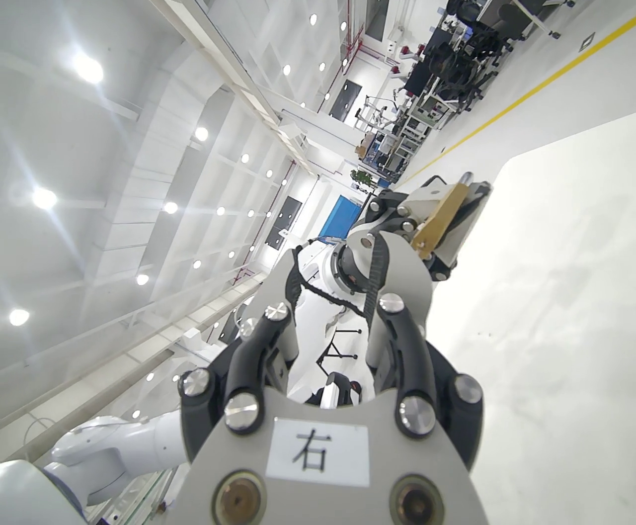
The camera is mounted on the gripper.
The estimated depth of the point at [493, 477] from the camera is 24 cm.
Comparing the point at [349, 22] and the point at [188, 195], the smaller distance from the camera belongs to the point at [188, 195].
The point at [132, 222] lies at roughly 366 cm from the camera.
